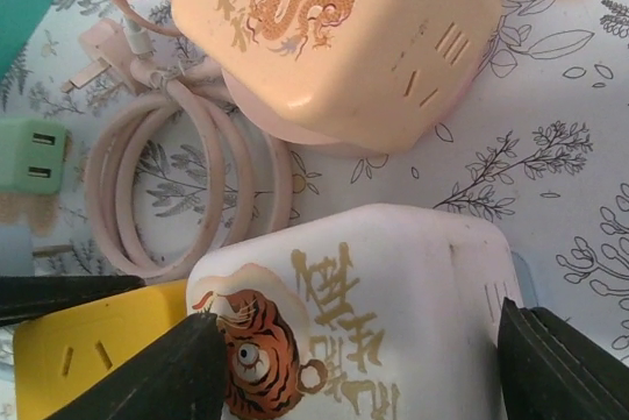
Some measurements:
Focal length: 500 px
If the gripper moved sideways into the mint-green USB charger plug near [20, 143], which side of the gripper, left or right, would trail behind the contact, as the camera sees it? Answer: right
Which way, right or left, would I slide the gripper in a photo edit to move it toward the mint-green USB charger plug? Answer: left
